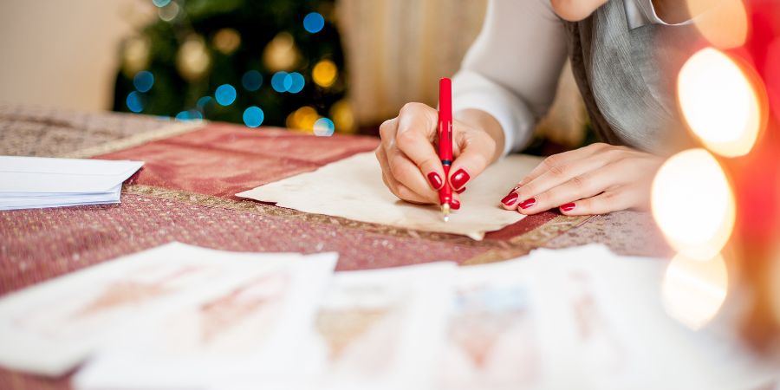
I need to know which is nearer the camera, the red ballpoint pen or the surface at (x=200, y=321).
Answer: surface at (x=200, y=321)
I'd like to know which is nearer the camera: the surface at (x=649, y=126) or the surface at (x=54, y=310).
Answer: surface at (x=54, y=310)
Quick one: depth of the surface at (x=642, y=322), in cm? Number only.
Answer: 58.8
